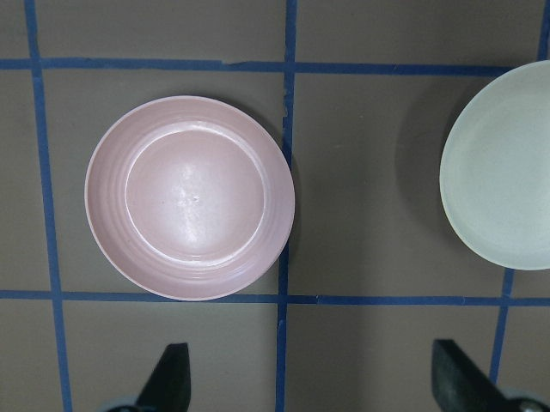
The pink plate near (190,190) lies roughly 27.8 centimeters from the fingertips.
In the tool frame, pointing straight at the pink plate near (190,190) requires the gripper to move up.
